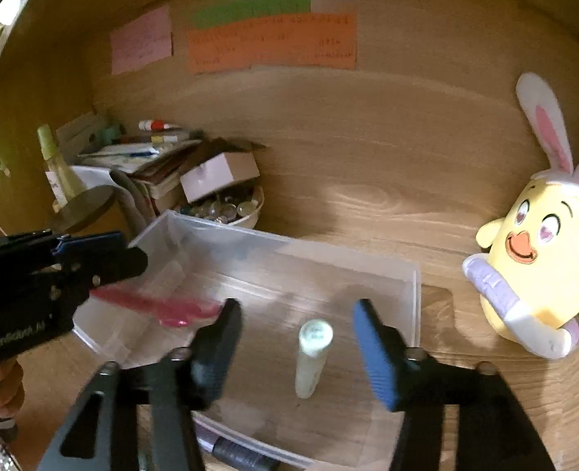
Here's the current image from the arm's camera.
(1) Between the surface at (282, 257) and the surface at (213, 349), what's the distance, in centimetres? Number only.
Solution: 15.1
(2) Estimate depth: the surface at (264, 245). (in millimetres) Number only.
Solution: 226
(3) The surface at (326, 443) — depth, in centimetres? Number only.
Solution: 14.2
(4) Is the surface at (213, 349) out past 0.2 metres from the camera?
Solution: no
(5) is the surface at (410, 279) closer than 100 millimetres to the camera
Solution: no
